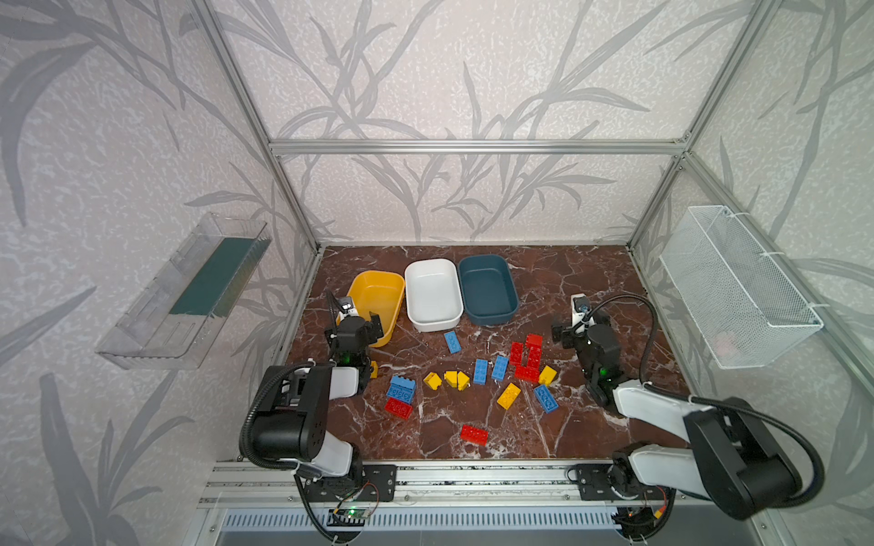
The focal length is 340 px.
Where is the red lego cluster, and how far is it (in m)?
(530, 372), 0.902 m
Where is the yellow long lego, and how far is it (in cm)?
(510, 392), 87.0 cm
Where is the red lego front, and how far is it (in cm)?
(468, 433), 80.5 cm
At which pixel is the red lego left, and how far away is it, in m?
(401, 409), 0.838 m
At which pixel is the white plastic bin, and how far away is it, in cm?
(434, 301), 106.9 cm
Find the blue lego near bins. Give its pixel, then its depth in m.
(452, 339), 0.982 m
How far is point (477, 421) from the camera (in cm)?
84.1
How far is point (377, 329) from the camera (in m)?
0.889
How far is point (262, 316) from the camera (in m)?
0.970
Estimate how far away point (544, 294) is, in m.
1.091
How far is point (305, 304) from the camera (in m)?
1.089
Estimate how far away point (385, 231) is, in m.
1.237
